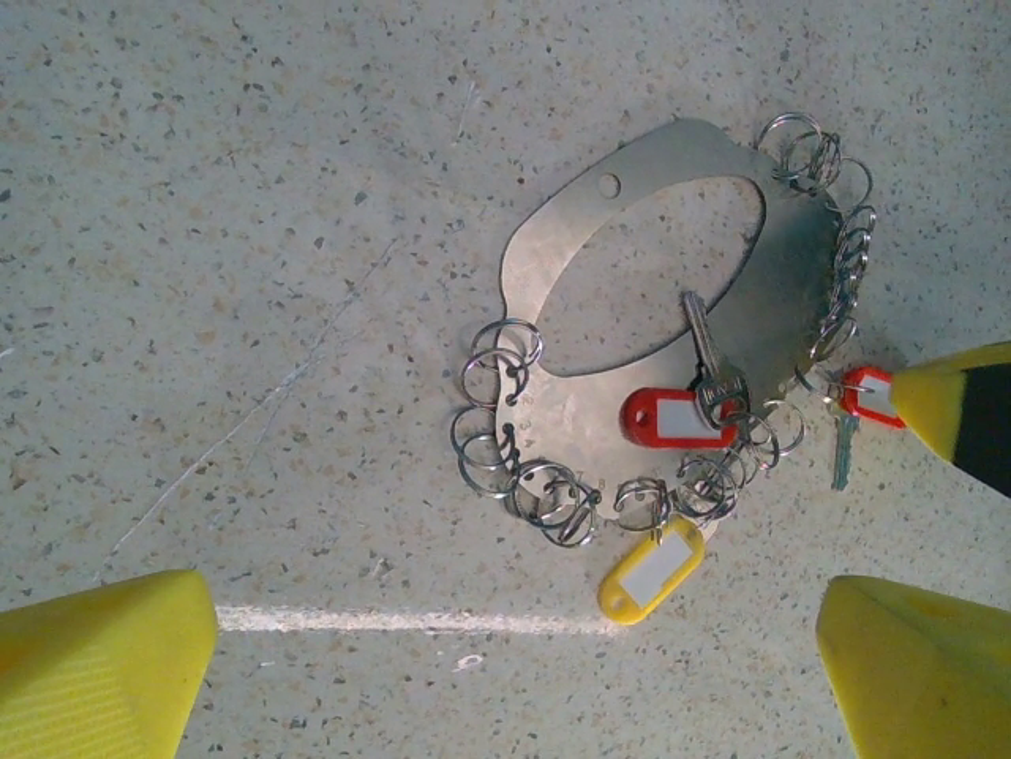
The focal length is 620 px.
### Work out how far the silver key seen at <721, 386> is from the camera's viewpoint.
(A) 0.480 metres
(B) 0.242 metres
(B) 0.242 metres

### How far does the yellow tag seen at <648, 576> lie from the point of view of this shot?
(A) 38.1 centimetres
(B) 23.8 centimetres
(B) 23.8 centimetres

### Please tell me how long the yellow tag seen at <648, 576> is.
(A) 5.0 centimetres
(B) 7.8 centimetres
(A) 5.0 centimetres

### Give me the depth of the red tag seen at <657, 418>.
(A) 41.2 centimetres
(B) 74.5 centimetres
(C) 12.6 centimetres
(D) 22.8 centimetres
(D) 22.8 centimetres

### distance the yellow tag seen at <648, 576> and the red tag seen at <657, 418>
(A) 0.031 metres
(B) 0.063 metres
(B) 0.063 metres

